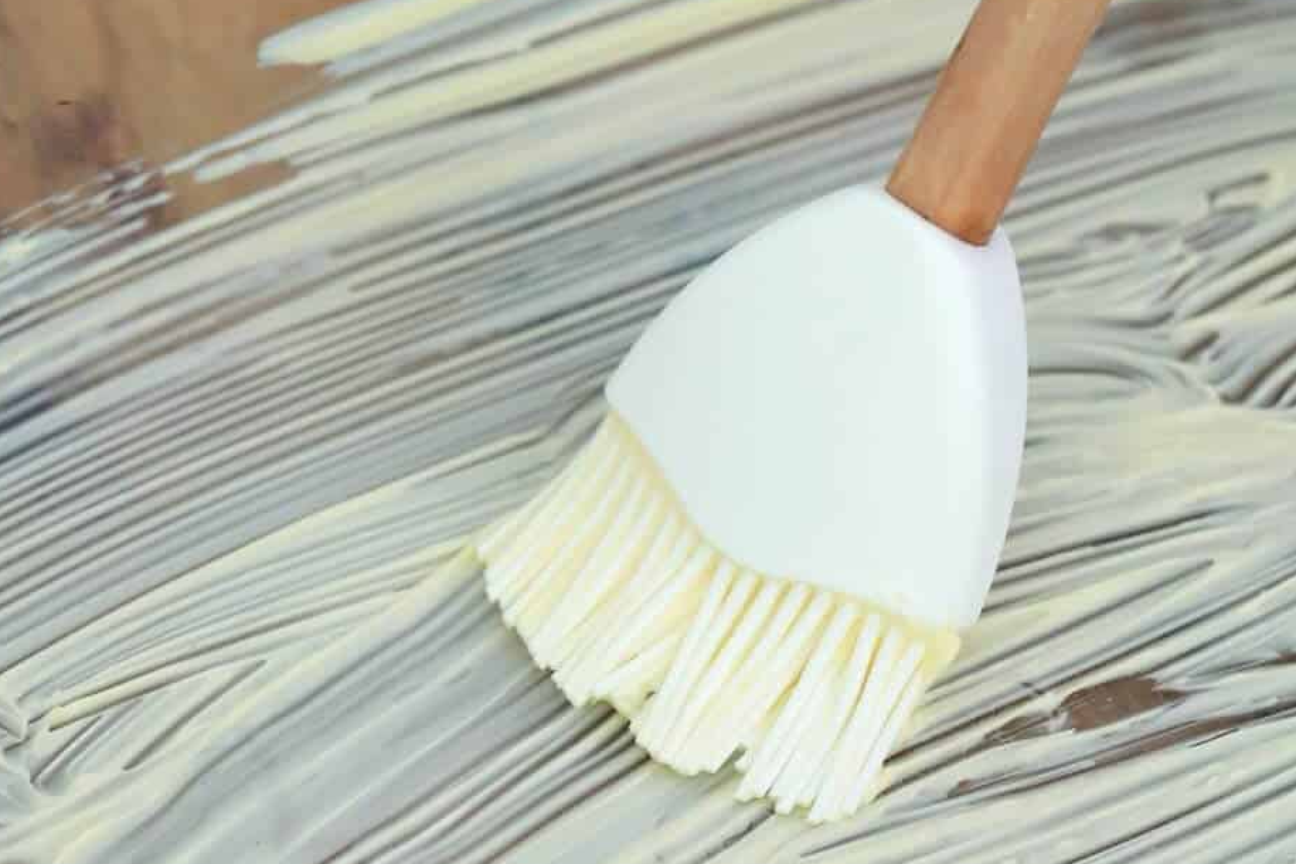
1. Need depth of the silicone brush head at column 786, row 503 from the camera.
I'd say 408 mm.
2. Tell me how far into the scene point column 1019, row 71 sits, measured from the camera.
392 mm from the camera.
3. Looking at this photo, what's the depth of point column 597, row 276?
The camera is 451 mm from point column 597, row 276.
4. Does point column 448, row 149 fall at a range of less than 1000 mm from the camera?
Yes
5. How far away does point column 148, row 214 sit from the point where this was shot?
Depth: 444 mm.
